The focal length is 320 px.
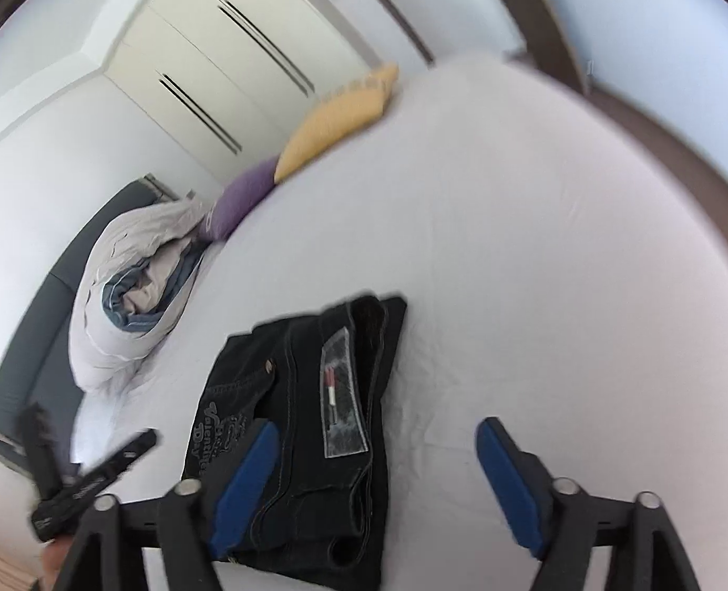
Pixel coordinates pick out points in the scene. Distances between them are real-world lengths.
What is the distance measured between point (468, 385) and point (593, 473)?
10.0 centimetres

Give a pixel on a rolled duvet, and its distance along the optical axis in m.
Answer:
(132, 297), 0.808 m

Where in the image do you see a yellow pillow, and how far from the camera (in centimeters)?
[338,117], 87.3 centimeters

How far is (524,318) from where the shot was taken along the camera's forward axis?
20.5 cm

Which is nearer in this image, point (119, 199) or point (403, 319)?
point (403, 319)

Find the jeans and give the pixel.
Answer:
(311, 417)

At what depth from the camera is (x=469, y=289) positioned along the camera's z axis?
0.823ft

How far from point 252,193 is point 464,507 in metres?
1.16

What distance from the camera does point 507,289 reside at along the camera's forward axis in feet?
0.75

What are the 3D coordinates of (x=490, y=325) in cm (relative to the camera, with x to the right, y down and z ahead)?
(9.0, 2.0, 21.9)

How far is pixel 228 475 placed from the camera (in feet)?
0.24

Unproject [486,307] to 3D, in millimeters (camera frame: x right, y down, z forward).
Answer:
(92, 7, 231)

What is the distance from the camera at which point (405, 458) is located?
0.19 meters

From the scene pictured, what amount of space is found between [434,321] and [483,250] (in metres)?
0.08

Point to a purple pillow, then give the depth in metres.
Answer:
(242,201), 1.089 metres

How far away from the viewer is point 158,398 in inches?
23.47

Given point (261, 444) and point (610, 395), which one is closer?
point (261, 444)

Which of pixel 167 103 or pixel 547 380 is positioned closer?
pixel 547 380

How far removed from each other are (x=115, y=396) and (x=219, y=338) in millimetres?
875

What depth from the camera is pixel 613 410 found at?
13.1 cm

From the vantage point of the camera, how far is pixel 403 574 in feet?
0.44
